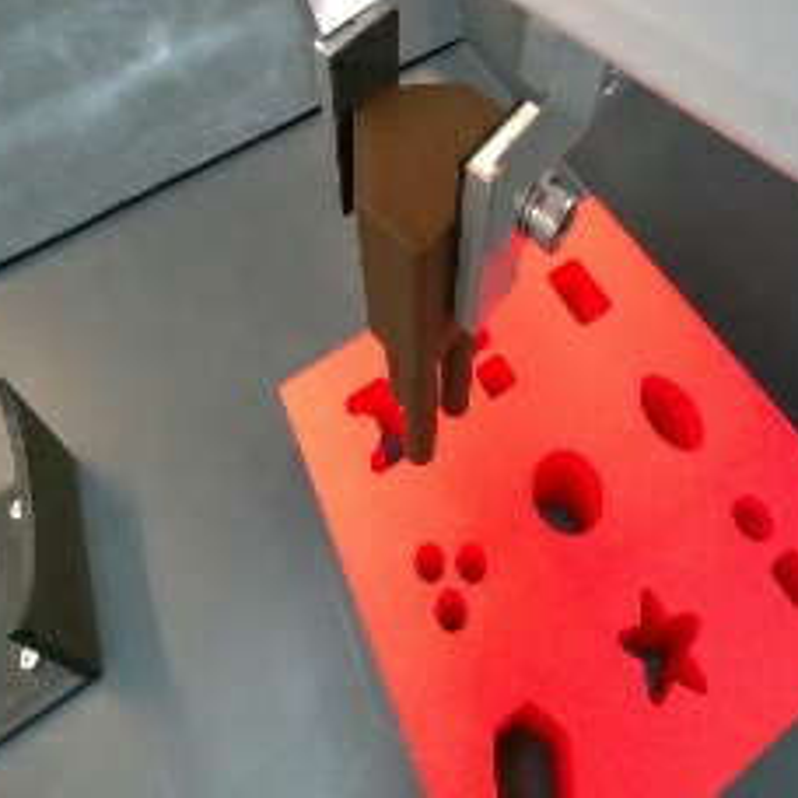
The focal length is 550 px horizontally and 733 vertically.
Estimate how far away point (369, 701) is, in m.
0.286
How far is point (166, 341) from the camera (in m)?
0.406
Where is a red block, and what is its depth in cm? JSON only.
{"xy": [624, 561], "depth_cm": 25.7}
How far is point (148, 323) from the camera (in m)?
0.415
